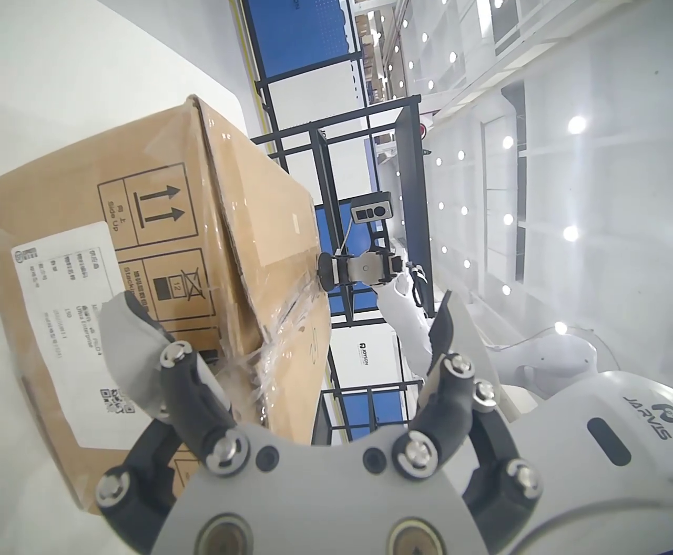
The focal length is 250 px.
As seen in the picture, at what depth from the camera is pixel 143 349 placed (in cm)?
8.0

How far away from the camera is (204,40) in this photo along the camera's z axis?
163.8cm

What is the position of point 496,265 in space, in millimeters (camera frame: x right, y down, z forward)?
(3308, -317, 4657)

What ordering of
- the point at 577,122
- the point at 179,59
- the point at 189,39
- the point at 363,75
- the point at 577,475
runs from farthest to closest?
the point at 577,122 > the point at 363,75 > the point at 189,39 > the point at 179,59 > the point at 577,475

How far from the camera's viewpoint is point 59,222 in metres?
0.123

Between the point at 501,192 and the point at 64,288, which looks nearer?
the point at 64,288

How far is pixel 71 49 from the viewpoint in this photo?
0.189m

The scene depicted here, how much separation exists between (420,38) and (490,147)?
223.3cm

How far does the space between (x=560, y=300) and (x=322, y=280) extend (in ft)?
17.958

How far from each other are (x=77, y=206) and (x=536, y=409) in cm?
59.9

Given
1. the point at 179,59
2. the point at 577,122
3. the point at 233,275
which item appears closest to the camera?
the point at 233,275

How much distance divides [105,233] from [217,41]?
260.5 centimetres

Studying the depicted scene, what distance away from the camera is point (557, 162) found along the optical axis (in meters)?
3.494

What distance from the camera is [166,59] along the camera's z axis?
0.327 m

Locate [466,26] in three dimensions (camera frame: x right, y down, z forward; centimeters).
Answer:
(225.5, -398.2, 357.2)

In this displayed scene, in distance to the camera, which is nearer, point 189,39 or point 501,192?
point 189,39

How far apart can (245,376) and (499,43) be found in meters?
5.379

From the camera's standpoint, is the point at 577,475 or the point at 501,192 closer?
the point at 577,475

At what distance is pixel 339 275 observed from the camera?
1.278 ft

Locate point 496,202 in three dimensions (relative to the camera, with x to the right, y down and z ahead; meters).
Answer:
(3.158, -1.431, 4.420)

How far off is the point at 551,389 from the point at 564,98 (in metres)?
4.835

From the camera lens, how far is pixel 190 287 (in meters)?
0.123

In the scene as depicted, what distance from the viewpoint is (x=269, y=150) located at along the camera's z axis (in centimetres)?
253.6
